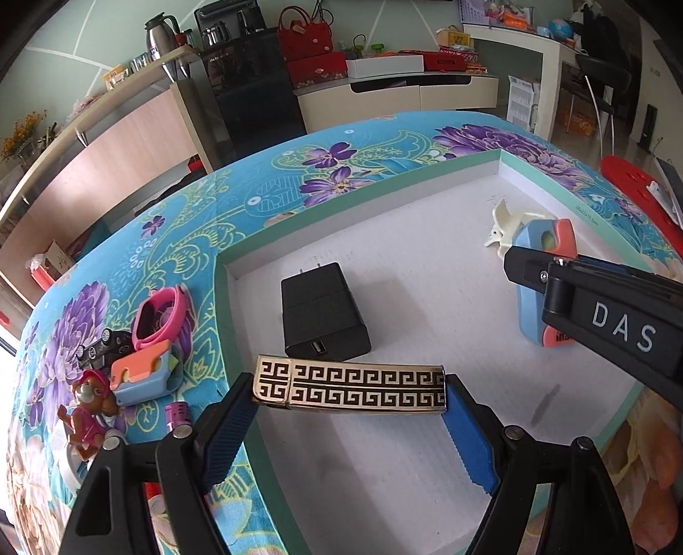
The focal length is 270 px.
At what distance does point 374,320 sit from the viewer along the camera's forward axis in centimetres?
16.3

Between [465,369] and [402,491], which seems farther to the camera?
[465,369]

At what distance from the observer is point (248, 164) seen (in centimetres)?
33.9

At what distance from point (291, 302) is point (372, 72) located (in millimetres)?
1423

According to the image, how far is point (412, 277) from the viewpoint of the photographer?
0.178 meters

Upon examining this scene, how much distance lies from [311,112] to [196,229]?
109.6cm

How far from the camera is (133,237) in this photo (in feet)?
0.973

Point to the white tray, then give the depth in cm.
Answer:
(430, 478), 10.0 cm

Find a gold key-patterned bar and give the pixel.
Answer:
[351, 391]

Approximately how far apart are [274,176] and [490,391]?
30.1cm

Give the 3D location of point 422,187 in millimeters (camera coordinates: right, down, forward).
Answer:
(71, -81, 226)

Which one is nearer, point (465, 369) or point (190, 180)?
point (465, 369)

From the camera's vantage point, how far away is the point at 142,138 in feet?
3.054

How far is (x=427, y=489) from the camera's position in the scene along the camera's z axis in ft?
0.316

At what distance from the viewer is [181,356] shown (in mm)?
174

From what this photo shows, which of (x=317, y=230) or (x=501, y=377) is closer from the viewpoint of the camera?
(x=501, y=377)

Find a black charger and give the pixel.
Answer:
(323, 313)

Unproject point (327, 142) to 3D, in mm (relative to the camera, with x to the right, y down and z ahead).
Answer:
(-19, -182, 336)

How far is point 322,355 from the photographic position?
139 millimetres

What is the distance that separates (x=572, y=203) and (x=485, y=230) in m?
0.097

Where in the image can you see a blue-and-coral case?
[546,246]
